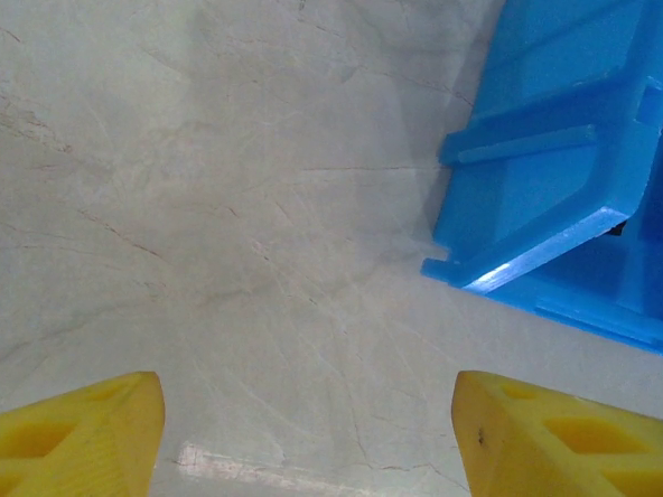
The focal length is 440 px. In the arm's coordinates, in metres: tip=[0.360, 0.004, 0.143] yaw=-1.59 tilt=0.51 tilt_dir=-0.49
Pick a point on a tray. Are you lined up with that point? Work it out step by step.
Tray: at (557, 161)
Going straight down, the gripper lands at: (242, 302)
Gap right in the image ≈ 0.099 m
Gap up in the image ≈ 0.058 m
Image right, in the arm's axes = (cos(yaw), sin(yaw)) = (cos(-1.59), sin(-1.59)) = (-0.019, -1.000)
Image up, in the arm's axes = (-sin(yaw), cos(yaw)) = (1.000, -0.019)
Move = gap right × image right + gap up × image up = 0.099 × (-0.019, -1.000) + 0.058 × (1.000, -0.019) = (0.056, -0.100) m
New position = tip + move = (0.360, 0.004) + (0.056, -0.100) = (0.416, -0.096) m
Distance to move = √(0.056² + (-0.100)²) = 0.115 m
Lined up (within 0.02 m)? 0.115 ≥ 0.02, so no
